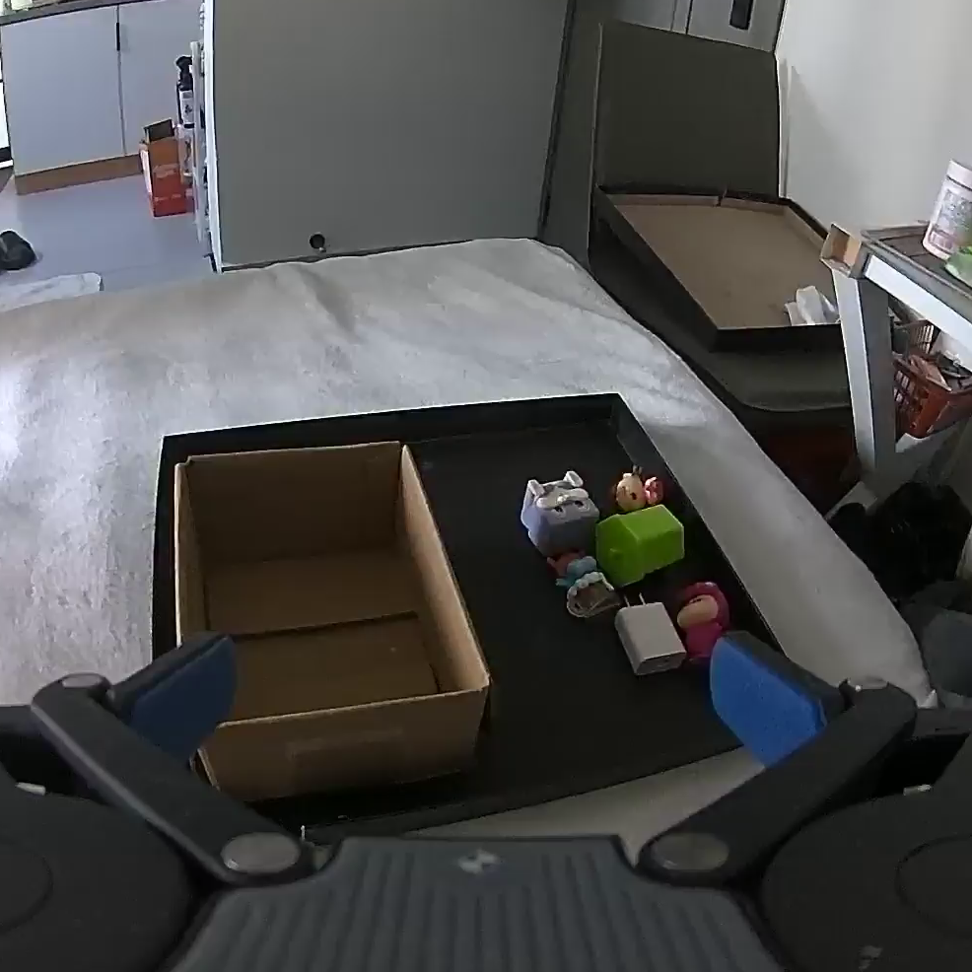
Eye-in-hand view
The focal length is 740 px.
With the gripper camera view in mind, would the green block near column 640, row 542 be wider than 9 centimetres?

no

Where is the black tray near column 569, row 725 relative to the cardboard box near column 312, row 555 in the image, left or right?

right

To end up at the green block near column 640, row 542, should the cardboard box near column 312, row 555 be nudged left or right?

right

